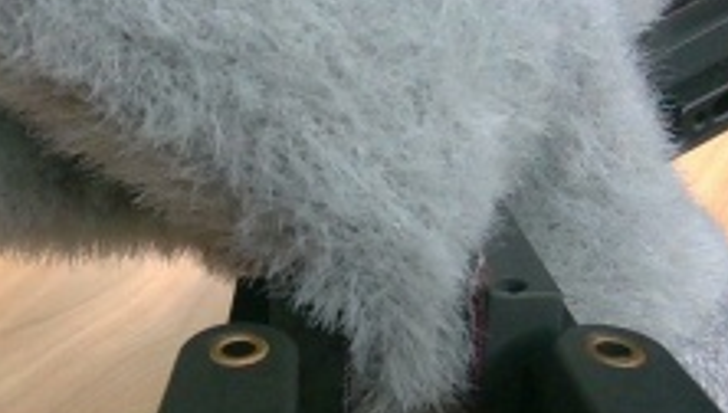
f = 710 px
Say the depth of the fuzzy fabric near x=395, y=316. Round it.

Along the camera's viewing axis, the fuzzy fabric near x=395, y=316 is 9cm out.

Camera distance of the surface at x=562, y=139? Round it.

The camera is separated from the surface at x=562, y=139 by 10cm.

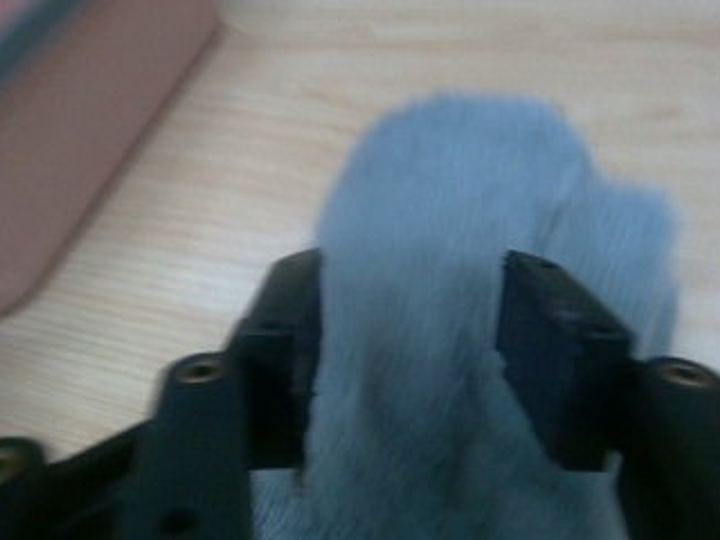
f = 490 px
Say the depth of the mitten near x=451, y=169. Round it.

Along the camera's viewing axis, the mitten near x=451, y=169 is 21cm out.

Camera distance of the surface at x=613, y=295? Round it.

The camera is separated from the surface at x=613, y=295 by 16cm.

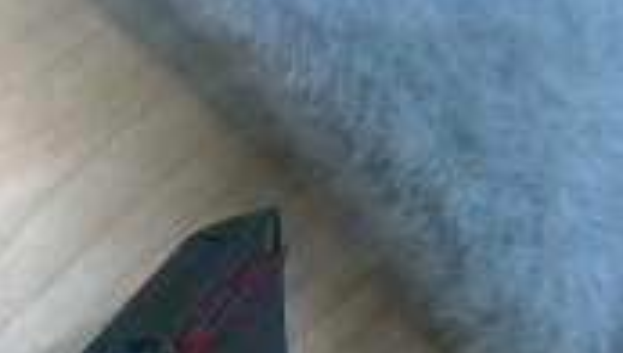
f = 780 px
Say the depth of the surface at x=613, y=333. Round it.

Along the camera's viewing axis, the surface at x=613, y=333 is 9cm out.

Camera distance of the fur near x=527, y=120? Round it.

The camera is separated from the fur near x=527, y=120 by 9cm.

